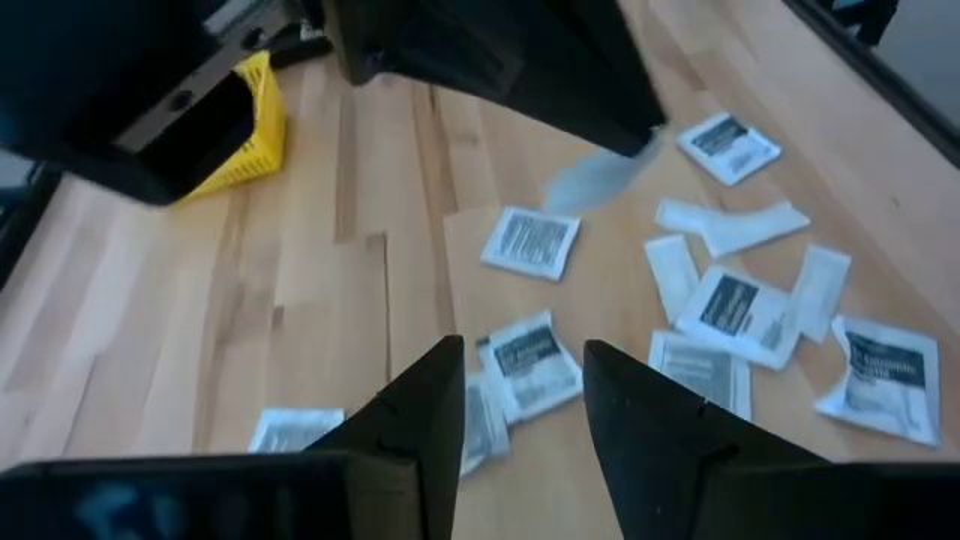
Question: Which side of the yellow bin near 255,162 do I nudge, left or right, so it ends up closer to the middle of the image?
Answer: left

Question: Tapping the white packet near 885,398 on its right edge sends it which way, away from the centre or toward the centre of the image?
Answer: toward the centre

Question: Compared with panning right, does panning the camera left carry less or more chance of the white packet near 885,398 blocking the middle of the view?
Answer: less

